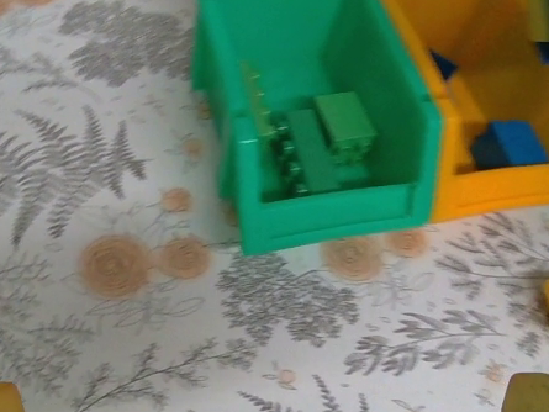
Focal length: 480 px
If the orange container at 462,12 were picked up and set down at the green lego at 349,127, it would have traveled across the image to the left.
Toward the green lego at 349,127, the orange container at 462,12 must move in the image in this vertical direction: down.
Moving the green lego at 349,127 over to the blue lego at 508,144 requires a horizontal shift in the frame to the right.
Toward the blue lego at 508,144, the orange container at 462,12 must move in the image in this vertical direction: down.
